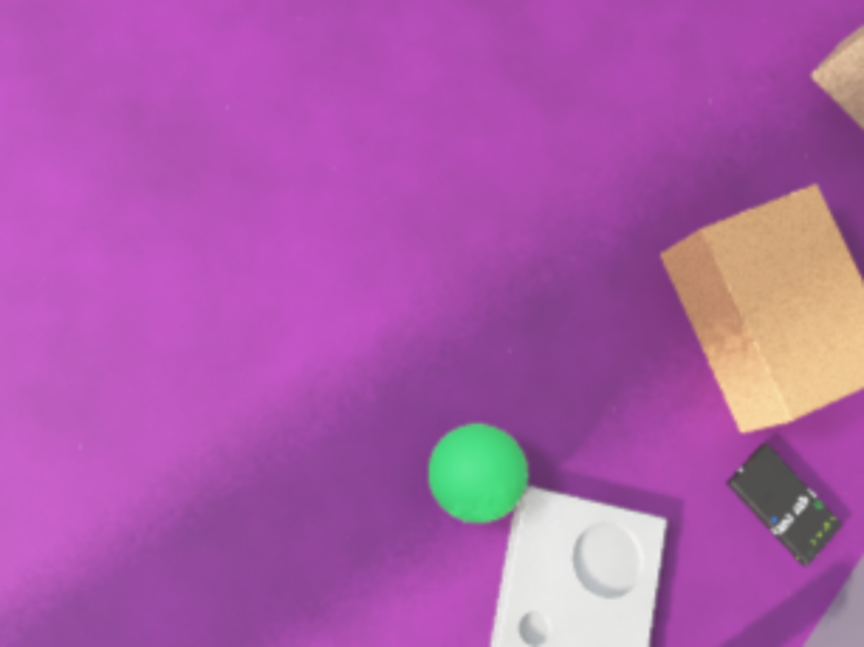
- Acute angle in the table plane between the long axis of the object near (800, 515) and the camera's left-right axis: 45 deg
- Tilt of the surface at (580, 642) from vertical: 90 deg
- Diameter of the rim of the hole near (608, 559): 1.3 inches
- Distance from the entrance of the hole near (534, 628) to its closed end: 0.2 inches
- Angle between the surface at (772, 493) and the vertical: 90 deg
